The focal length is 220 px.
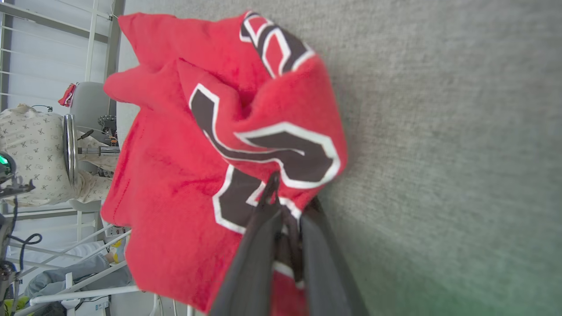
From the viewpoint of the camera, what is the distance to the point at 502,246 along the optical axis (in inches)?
1.94

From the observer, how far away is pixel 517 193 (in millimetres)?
47

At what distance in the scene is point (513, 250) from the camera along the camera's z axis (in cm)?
4.8

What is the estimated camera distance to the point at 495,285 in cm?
5.0
